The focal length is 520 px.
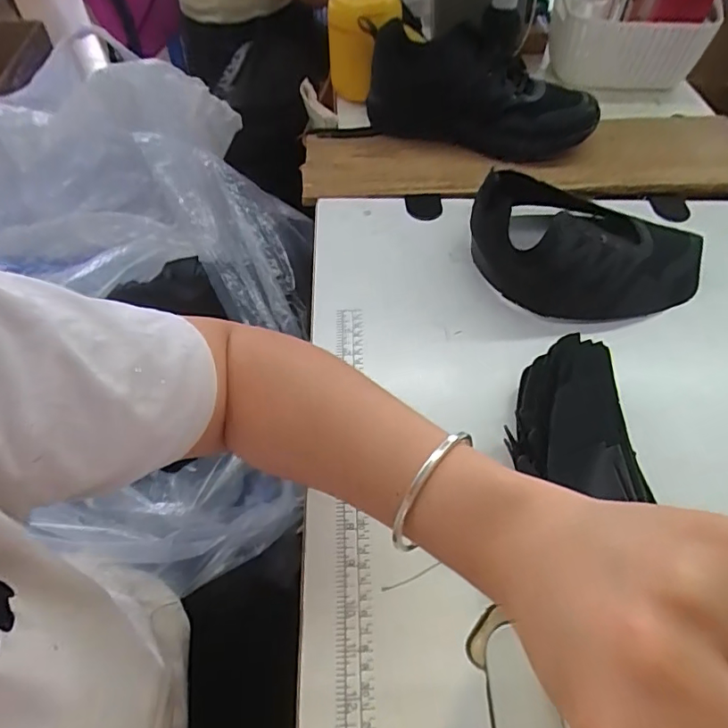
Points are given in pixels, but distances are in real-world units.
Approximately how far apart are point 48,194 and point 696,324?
83.5cm

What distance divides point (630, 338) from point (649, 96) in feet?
1.465

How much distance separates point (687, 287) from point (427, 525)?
408 millimetres

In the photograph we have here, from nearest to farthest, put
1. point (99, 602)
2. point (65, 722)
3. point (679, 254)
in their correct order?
point (65, 722), point (99, 602), point (679, 254)

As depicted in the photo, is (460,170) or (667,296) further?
(460,170)

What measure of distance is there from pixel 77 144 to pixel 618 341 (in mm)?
742

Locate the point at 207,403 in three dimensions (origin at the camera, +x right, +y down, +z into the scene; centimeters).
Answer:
(-8.4, 2.1, 28.1)

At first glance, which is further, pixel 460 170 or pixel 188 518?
pixel 460 170

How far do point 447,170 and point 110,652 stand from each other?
20.17 inches

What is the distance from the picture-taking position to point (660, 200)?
1.873 feet

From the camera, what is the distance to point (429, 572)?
351 mm

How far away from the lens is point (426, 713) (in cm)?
30.6

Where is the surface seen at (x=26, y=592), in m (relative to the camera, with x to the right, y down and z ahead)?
(-0.140, 0.095, 0.216)

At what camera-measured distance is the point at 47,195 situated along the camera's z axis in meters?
0.754

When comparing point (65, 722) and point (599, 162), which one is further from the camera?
point (599, 162)

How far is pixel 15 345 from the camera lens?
205mm

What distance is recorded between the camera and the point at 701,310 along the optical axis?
494mm

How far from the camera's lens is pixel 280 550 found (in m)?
0.683

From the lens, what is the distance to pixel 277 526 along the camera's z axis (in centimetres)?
48.4

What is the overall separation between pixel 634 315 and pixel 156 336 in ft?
1.352

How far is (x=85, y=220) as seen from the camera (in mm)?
741

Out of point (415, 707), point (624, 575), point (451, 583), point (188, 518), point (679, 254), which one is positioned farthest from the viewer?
point (679, 254)

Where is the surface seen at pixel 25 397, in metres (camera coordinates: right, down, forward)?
(-0.133, 0.013, 0.206)
